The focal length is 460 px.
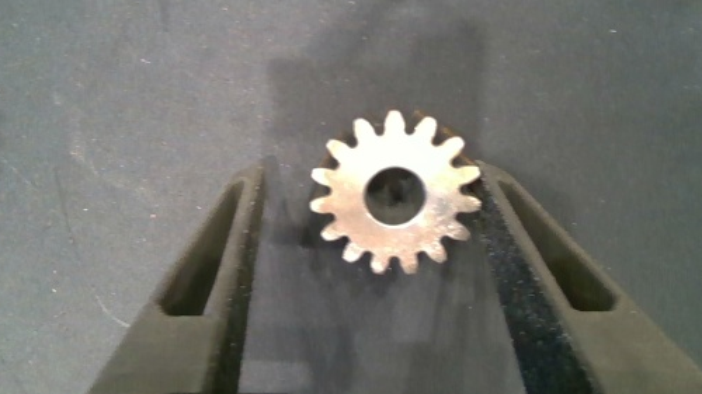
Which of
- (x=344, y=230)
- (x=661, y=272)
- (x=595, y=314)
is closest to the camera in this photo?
(x=595, y=314)

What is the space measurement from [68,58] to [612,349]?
0.154 meters

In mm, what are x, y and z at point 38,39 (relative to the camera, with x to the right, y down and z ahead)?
(-94, -47, 131)

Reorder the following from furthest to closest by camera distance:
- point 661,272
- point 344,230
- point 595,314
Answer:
point 661,272
point 344,230
point 595,314

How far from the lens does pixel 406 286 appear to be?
0.478 ft

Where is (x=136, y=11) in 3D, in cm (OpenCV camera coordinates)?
(-6.2, -5.4, 12.8)

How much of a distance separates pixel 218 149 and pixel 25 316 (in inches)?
3.84

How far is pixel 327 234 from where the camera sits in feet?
0.378

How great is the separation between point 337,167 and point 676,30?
0.095m

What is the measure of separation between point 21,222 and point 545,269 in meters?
0.159

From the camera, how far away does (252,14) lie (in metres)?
0.126

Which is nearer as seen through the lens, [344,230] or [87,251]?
[344,230]

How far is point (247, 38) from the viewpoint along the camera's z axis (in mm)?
128

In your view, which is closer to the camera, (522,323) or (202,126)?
(522,323)

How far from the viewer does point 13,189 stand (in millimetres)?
144

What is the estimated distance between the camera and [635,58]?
0.409 ft

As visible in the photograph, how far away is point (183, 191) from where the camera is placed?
141 mm

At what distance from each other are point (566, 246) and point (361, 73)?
70 mm

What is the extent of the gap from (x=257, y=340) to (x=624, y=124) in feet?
0.425

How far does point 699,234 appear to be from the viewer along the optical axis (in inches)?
5.37

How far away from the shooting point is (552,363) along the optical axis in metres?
0.080

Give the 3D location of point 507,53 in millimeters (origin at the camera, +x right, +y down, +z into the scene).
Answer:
(42, -39, 126)

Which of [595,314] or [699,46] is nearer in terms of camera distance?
[595,314]
